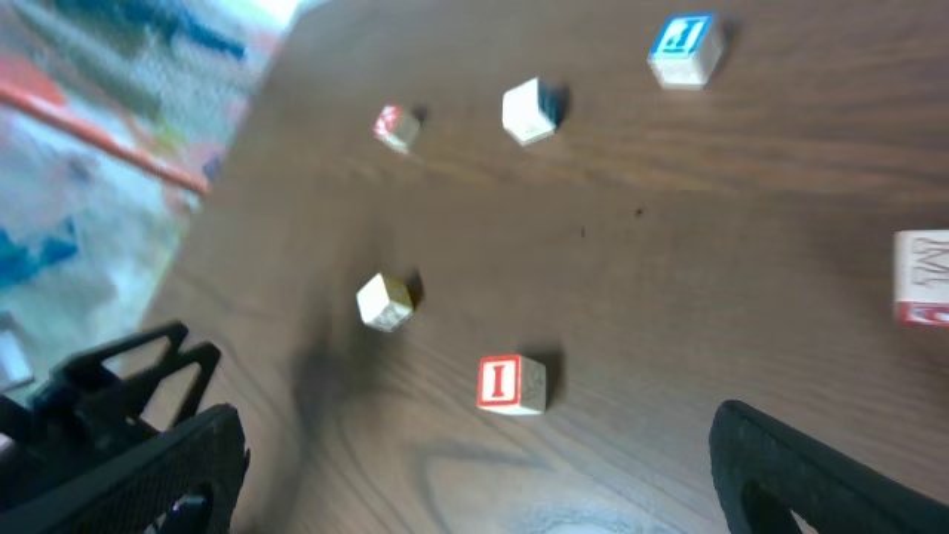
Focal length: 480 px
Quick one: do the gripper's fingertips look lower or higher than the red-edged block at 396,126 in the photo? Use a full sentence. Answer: The gripper's fingertips are lower in the photo.
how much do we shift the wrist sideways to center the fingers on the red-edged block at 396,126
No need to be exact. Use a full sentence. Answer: Lining my fingers up with the red-edged block at 396,126 takes a sideways move of 7 centimetres to the left.
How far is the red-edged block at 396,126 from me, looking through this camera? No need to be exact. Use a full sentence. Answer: Seen from the camera, the red-edged block at 396,126 lies at a depth of 47 centimetres.
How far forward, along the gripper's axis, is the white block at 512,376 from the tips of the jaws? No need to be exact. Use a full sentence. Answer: The axial distance from the jaws to the white block at 512,376 is 16 centimetres.
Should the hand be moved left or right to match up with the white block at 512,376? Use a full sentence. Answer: The lateral correction needed for the white block at 512,376 is to the right.
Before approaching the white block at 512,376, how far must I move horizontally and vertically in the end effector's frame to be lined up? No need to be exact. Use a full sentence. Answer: The sideways and vertical offset from the gripper's axis to the white block at 512,376 is 2 centimetres to the right and 10 centimetres down.
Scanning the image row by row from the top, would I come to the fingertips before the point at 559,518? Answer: Yes.
